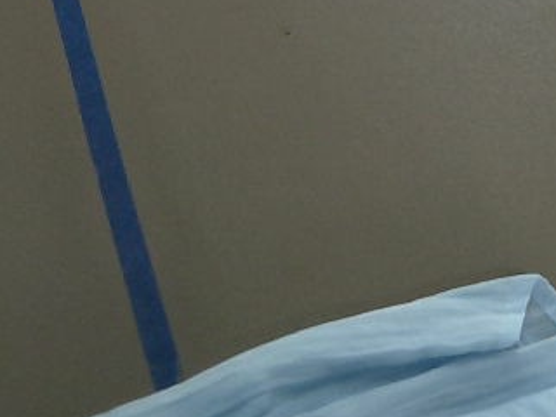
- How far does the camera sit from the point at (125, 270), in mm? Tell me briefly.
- In camera coordinates, the point at (125, 270) has a depth of 274 millimeters.
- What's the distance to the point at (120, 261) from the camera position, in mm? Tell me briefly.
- The z-distance from the camera to the point at (120, 261) is 275 millimeters.
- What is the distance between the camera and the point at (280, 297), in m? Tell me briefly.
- The point at (280, 297) lies at roughly 0.258 meters from the camera.
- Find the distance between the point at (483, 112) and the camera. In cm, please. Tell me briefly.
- The distance from the camera to the point at (483, 112) is 25.7 centimeters.
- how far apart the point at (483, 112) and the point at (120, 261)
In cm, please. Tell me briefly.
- The distance separating the point at (483, 112) and the point at (120, 261) is roughly 12.9 centimeters.
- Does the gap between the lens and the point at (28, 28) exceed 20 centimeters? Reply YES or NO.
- YES
